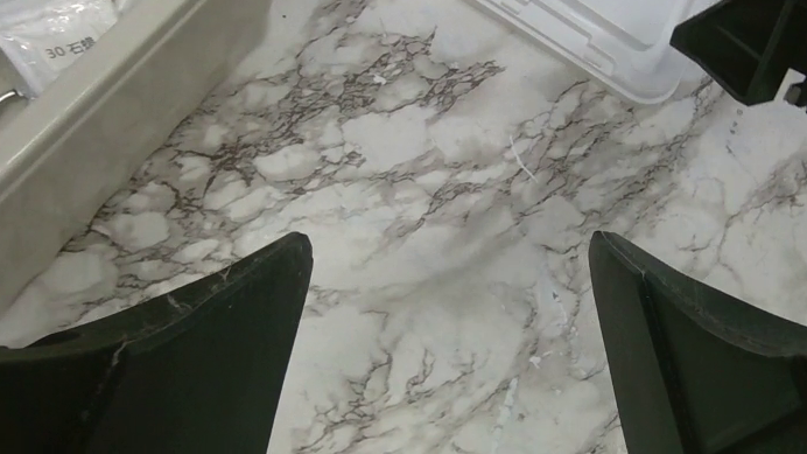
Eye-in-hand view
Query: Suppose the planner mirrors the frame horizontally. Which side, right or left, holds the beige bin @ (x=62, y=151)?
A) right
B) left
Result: A
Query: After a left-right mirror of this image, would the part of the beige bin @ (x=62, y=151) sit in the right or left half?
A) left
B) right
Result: B
